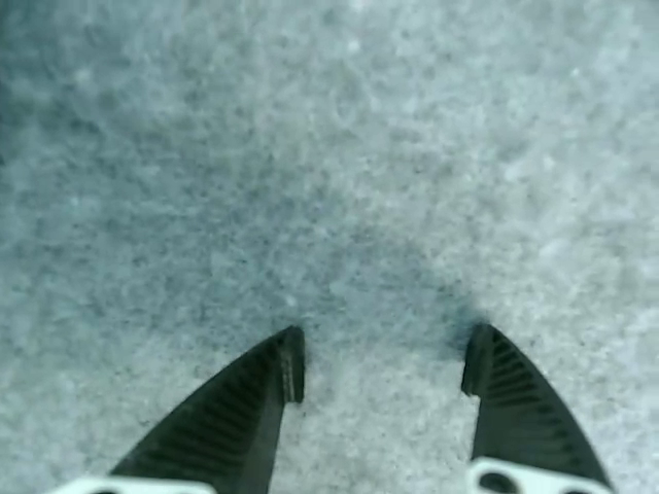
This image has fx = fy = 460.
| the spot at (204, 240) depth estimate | 11.0cm. |
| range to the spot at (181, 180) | 10.6cm. |
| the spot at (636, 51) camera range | 9.7cm. |
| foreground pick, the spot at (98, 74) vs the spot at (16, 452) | The spot at (98, 74). |
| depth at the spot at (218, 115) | 10.1cm. |
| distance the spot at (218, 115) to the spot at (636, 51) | 8.9cm. |
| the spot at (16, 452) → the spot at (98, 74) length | 10.6cm. |
